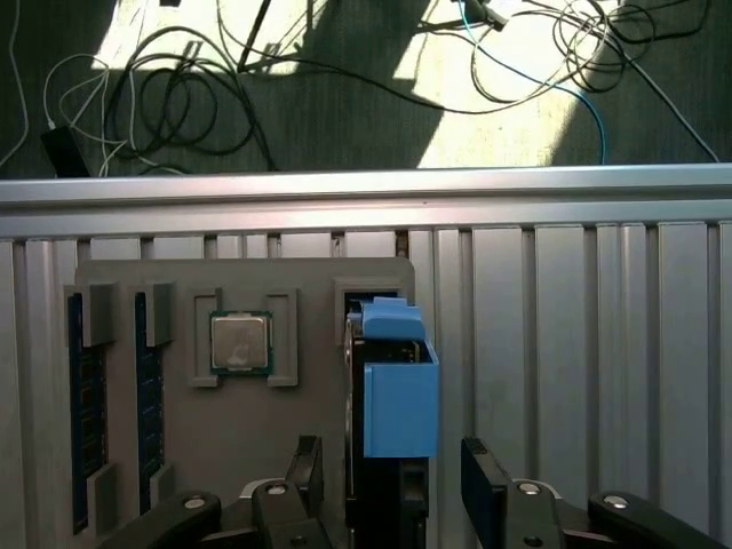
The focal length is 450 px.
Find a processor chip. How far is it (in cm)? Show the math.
Pixel: (240, 334)
Opposite edges: (241, 311), (241, 374)
Apparent span = 374 − 311 = 63 px
Physical span ≈ 3.7 cm
Distance = focal length × physical span ÷ apparent span = 450 × 3.7 ÷ 63 = 26.4 cm
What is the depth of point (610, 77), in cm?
111.5
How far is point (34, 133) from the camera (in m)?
1.114
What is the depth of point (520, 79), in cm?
111.4
